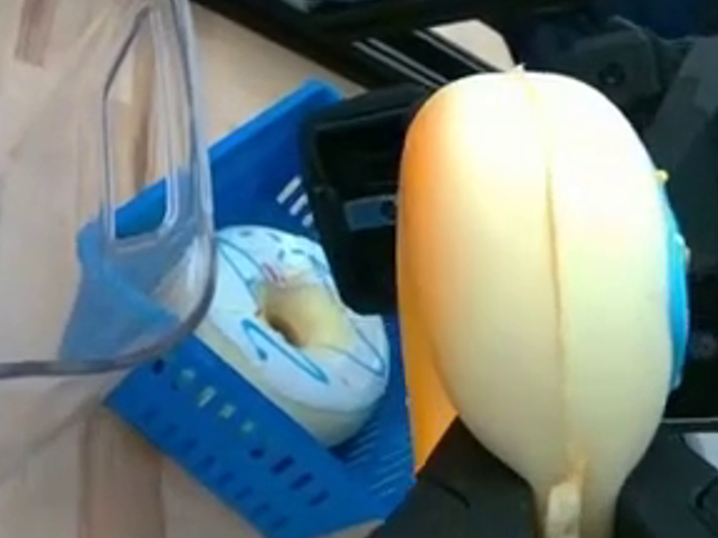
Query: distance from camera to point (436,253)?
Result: 8.9cm
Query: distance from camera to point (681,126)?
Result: 14.7cm
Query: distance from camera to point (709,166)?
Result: 14.8cm
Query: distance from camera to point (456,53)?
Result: 53.3cm
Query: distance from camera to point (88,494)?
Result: 23.3cm
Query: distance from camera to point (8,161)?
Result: 28.7cm
